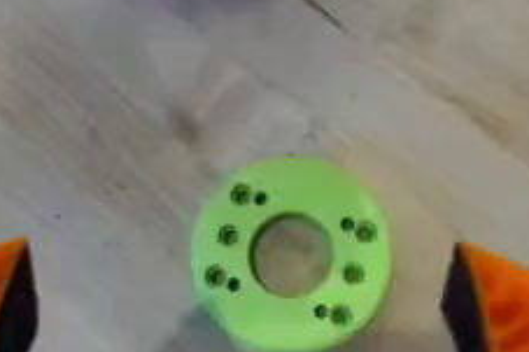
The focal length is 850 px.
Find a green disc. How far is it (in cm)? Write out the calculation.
Location: (290, 325)
Edges: (192, 257), (390, 257)
Span in the image = 390 − 192 = 198 px
Actual span ≈ 8.7 cm
Depth = focal length × actual span ÷ span in the image = 850 × 8.7 ÷ 198 = 37.3 cm
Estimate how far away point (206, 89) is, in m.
0.411
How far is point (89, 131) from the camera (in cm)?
41.4
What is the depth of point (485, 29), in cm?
40.2
